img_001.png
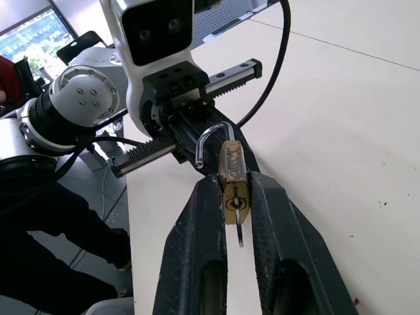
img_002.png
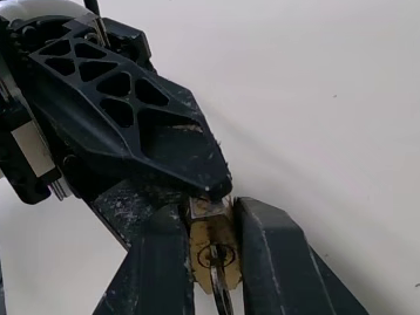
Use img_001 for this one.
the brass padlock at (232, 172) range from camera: 9 cm.
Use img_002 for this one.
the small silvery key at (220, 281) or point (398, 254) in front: The small silvery key at (220, 281).
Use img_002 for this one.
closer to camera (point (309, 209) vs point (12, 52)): Point (12, 52).
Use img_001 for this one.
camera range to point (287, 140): 29 cm.
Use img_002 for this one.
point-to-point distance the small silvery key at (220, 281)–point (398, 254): 13 cm.
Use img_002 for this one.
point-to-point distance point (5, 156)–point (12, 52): 3 cm.
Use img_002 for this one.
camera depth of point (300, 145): 26 cm.
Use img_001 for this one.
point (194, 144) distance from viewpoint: 14 cm.
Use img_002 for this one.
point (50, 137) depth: 14 cm.
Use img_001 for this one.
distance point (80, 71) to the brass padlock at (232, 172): 19 cm.
